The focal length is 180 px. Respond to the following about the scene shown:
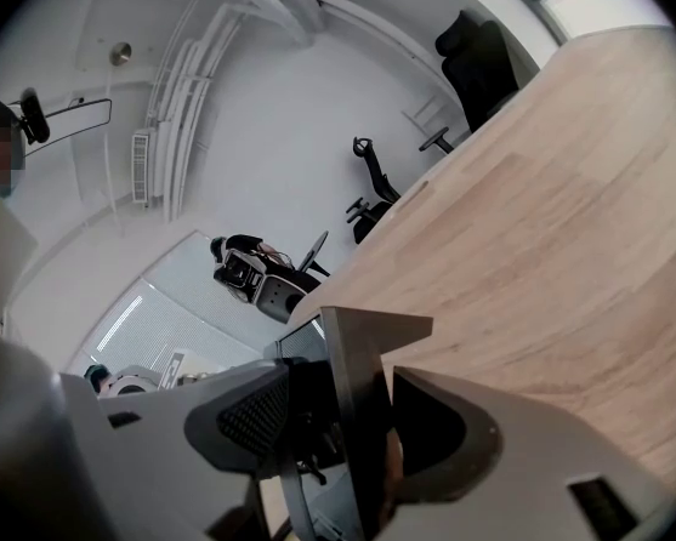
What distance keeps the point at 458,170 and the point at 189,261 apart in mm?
2984

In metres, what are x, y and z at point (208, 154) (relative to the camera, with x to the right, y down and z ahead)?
(-1.788, -1.628, 1.996)

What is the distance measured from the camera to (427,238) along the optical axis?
0.269 meters

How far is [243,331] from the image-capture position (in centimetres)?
211.1

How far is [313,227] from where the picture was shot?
2.372 m

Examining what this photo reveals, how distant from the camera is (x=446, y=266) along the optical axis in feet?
0.673

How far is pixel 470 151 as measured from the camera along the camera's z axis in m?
0.281

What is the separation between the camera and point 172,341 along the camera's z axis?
1551 mm

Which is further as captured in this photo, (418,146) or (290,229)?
(290,229)

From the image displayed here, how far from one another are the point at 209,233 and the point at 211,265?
586mm

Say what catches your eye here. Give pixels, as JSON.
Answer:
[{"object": "telephone", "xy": [364, 380]}]

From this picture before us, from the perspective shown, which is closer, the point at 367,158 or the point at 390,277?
the point at 390,277

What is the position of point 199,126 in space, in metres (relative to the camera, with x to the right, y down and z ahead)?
(-1.868, -1.986, 1.775)

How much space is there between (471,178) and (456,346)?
26.0 cm

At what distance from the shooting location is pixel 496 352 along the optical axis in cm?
10.7

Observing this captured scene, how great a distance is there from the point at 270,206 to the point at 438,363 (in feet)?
8.376

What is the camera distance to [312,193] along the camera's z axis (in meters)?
2.131
